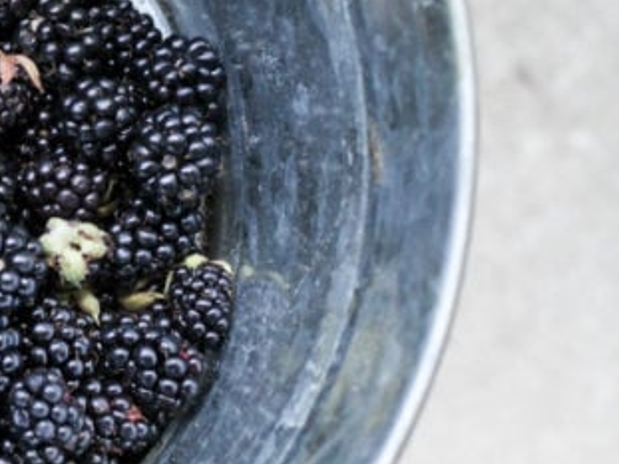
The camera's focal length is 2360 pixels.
- Depth-wise, the spot at (568, 389) or the spot at (345, 210): which comes first?
- The spot at (345, 210)
- distance the ripe black blackberry near (152, 359) and the blackberry near (46, 421)
Answer in centimeters.
- 2.6 centimeters
- Straight-line distance, the spot at (345, 210) to the spot at (434, 12)? Answer in centimeters.
- 5.1 centimeters
- Depth to the ripe black blackberry near (152, 359), please. Answer in centimeters.
- 48.7 centimeters
